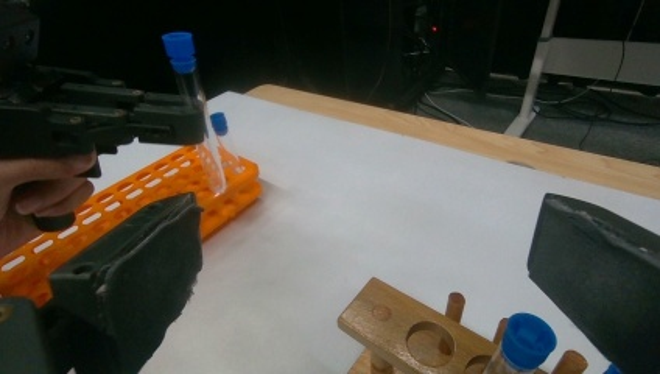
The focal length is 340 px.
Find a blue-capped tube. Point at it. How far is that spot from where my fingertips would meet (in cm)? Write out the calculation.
Where the fingertips would meet: pixel (356, 206), depth: about 11.2 cm
Blue-capped tube: pixel (178, 41), depth: about 19.2 cm
Forward = object depth - fingertip depth = 19.2 - 11.2 = 8.0 cm
Right of the fingertips: about -9.5 cm
Down from the fingertips: about -8.9 cm
Straight-line distance = sqrt(forward^2 + right^2 + down^2) = sqrt(8.0^2 + (-9.5)^2 + (-8.9)^2) = 15.3 cm
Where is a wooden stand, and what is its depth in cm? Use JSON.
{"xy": [416, 338], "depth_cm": 17.4}
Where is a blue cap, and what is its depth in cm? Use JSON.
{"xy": [530, 338], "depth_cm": 12.3}
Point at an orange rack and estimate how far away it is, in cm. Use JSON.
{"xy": [173, 176], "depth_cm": 38.0}
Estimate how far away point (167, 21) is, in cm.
120.7
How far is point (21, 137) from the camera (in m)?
0.179
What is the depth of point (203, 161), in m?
0.234
